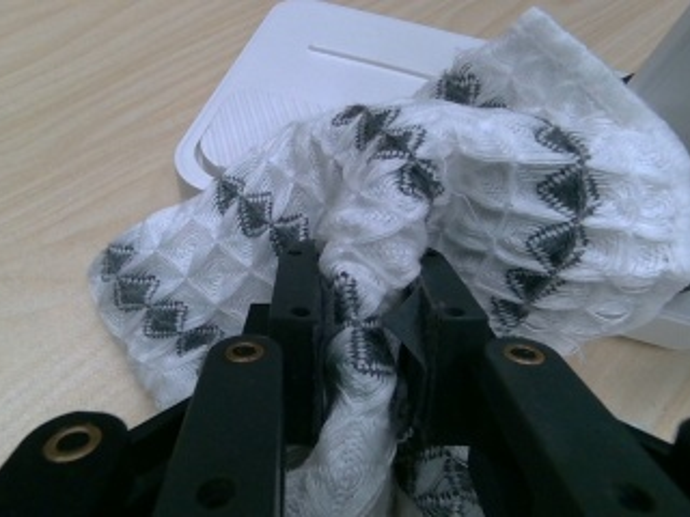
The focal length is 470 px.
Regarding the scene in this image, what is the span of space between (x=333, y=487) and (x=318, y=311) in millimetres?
28

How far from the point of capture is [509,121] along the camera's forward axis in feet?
0.277

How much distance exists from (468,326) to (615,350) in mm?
93

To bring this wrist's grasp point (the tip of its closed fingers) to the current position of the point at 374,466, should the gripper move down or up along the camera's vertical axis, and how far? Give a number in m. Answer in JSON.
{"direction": "down", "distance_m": 0.026}

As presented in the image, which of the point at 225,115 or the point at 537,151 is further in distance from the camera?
the point at 225,115

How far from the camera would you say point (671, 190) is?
8.4cm

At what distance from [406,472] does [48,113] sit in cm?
17.2

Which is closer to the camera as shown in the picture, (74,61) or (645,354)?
(645,354)

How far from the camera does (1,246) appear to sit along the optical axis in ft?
0.442

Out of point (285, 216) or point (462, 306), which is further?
point (285, 216)

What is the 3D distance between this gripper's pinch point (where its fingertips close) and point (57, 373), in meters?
0.082

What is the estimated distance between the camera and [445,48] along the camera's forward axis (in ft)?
0.622

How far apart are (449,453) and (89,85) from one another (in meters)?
0.182

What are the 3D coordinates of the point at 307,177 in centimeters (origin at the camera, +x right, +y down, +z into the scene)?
(-0.8, -1.7, 9.9)

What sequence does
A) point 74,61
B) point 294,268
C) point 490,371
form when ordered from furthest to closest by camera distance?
1. point 74,61
2. point 294,268
3. point 490,371

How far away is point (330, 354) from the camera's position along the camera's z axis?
81 mm

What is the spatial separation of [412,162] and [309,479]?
57mm

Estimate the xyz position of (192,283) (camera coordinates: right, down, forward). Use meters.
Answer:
(-0.033, 0.005, 0.099)

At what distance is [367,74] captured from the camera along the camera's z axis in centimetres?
17.4

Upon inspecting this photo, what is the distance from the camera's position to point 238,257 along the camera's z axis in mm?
99

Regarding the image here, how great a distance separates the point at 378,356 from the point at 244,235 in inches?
1.57

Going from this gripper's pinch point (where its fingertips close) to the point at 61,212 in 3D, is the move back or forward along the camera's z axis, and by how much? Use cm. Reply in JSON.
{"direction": "forward", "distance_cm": 3.0}

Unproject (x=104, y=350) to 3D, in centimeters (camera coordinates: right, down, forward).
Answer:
(-6.5, 2.5, 12.3)

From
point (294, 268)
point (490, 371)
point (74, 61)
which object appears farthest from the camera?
point (74, 61)

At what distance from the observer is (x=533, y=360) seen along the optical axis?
71mm

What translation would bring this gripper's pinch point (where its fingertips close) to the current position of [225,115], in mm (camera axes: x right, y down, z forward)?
(-42, -54, 37)

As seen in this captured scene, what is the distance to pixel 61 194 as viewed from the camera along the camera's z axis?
0.483ft
